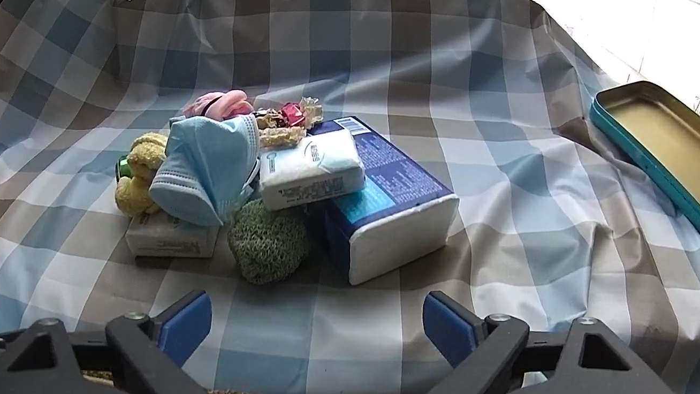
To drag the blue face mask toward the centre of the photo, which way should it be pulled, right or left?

right

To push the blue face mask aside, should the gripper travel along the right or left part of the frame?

left

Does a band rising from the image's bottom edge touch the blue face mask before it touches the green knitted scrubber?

no

